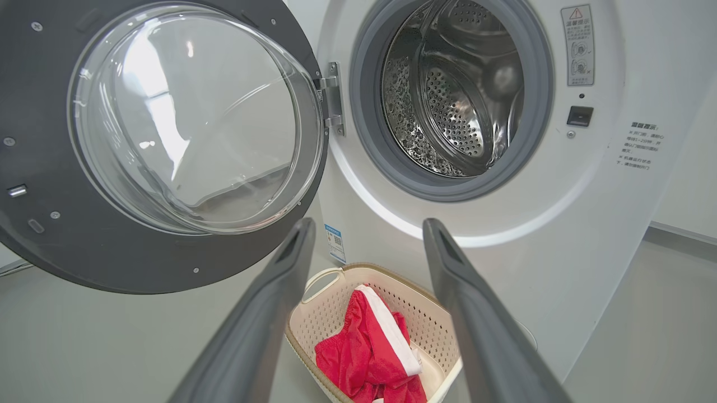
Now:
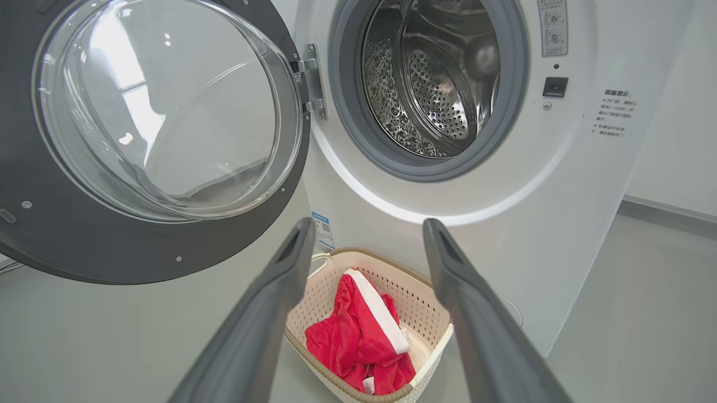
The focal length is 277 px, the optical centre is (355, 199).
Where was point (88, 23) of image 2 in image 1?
[124, 41]
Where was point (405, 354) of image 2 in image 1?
[416, 376]
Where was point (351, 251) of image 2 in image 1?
[363, 266]
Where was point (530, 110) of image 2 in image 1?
[553, 137]
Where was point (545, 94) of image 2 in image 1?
[569, 122]
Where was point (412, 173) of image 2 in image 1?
[429, 192]
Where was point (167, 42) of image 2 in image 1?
[198, 61]
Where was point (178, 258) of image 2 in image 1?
[195, 270]
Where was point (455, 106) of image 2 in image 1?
[471, 124]
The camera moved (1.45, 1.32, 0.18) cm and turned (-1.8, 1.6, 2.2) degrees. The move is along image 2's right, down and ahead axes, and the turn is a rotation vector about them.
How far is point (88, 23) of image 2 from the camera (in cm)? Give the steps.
Match in image 1: (124, 41)
Lens distortion: too large to triangulate
Depth ≈ 24.6 cm
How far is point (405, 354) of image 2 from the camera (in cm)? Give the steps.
Match in image 1: (416, 376)
Lens distortion: small
Without the rotation = (416, 376) rotated by (1.8, -1.6, -2.2) degrees = (413, 361)
Disparity in x = 413 − 405 = 8 px, too small to triangulate
Depth ≈ 47.0 cm
